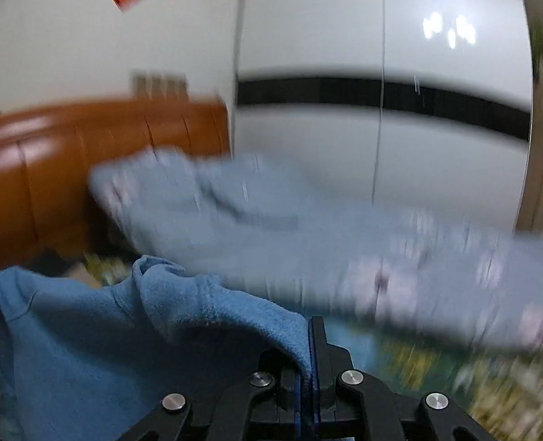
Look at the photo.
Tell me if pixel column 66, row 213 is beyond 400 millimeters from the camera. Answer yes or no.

Yes.

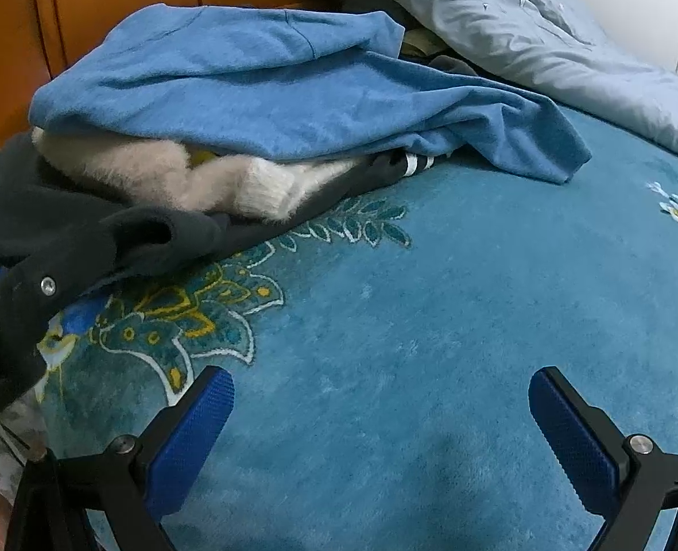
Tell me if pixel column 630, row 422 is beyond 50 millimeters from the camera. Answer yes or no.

Yes.

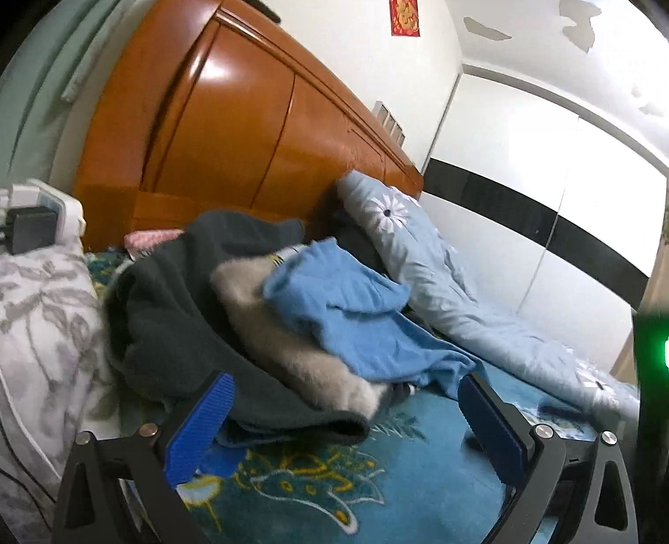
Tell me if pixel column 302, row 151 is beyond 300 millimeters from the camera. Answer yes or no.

Yes.

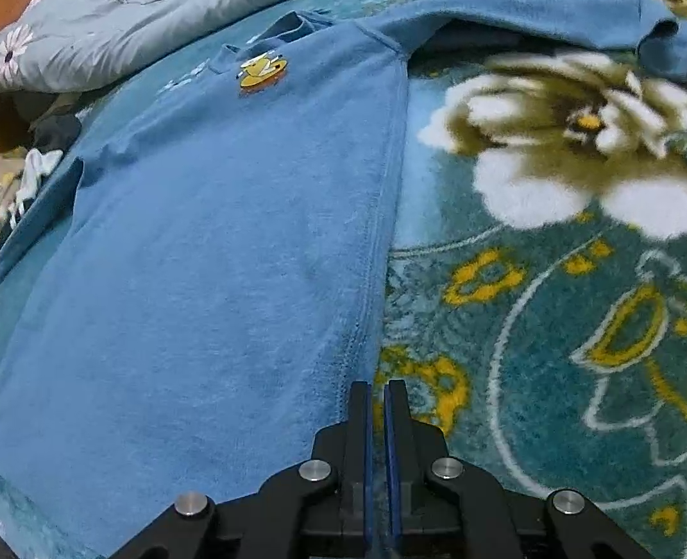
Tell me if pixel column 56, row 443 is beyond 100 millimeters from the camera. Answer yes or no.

Yes.

